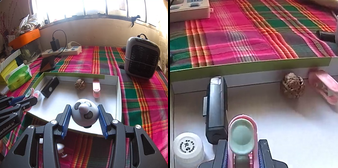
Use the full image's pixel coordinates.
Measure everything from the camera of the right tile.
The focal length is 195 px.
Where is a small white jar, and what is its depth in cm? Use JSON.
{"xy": [188, 150], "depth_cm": 15.3}
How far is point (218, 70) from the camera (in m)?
0.210
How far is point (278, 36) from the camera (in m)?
0.323
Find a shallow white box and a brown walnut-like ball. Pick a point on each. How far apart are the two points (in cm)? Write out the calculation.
Shallow white box: pixel (337, 63), depth: about 24.3 cm
Brown walnut-like ball: pixel (291, 85), depth: about 20.8 cm
Difference in the image plane: about 8.3 cm
Depth difference = 24.3 - 20.8 = 3.5 cm
Distance = sqrt(difference in the image plane^2 + depth difference^2) = sqrt(8.3^2 + 3.5^2) = 9.0 cm
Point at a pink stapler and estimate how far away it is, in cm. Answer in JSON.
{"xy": [324, 87], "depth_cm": 21.6}
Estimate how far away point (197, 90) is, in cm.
22.3
